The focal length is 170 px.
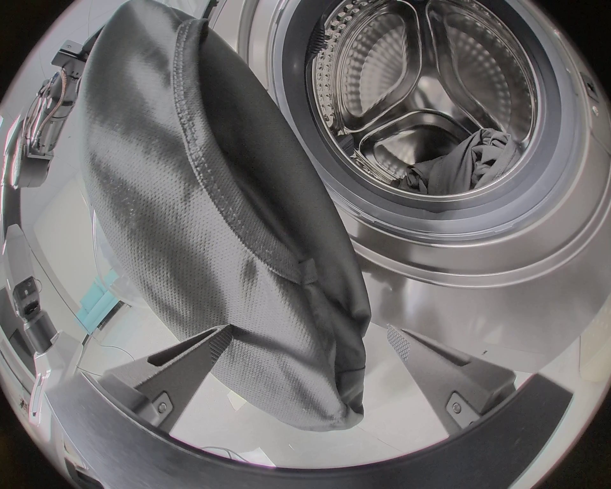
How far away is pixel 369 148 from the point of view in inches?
16.79

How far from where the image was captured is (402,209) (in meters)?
0.201

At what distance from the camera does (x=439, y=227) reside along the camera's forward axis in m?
0.152

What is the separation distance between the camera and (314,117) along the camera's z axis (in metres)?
0.221

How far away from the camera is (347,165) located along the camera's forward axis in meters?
0.251

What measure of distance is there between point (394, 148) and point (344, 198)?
312mm

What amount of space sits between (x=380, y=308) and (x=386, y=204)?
22.9cm

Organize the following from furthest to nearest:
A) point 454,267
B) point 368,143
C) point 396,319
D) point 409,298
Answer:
1. point 368,143
2. point 396,319
3. point 409,298
4. point 454,267

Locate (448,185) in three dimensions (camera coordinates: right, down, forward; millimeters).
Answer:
(246, -102, 222)

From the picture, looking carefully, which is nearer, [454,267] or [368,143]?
[454,267]

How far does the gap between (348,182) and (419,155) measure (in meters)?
0.296

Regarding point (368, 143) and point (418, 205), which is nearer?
point (418, 205)

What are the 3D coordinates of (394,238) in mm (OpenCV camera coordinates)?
(116, -7, 204)

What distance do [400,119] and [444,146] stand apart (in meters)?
0.123

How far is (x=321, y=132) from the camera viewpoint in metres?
0.232

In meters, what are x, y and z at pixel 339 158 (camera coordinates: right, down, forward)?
(0.052, -0.139, 0.246)

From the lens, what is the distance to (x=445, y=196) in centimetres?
18.6

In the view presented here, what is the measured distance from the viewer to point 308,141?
0.690 ft

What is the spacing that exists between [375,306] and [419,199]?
0.239 meters

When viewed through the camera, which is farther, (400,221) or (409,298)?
(409,298)

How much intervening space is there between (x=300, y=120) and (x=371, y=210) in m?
0.159

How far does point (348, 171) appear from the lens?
9.76 inches

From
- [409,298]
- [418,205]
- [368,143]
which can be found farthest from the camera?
[368,143]
